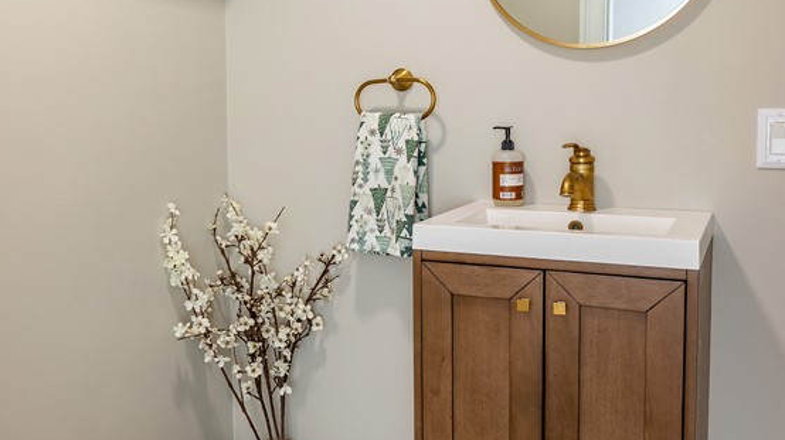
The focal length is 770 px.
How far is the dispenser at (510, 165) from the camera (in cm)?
178.4
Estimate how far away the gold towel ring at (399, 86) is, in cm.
191.1
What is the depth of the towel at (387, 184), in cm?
193.8
